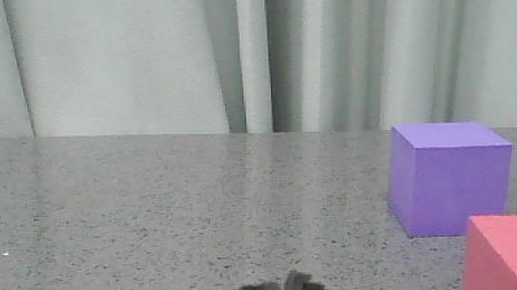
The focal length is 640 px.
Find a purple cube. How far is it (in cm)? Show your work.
Pixel: (451, 167)
Edge pixels: (390, 179), (508, 179)
Size in the image = 508 - 390 = 118 px
True size ≈ 7.9 cm
Depth = focal length · true size / size in the image = 640 · 7.9 / 118 = 42.8 cm
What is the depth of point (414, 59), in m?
0.643
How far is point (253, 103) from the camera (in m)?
0.653
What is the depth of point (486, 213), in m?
0.404
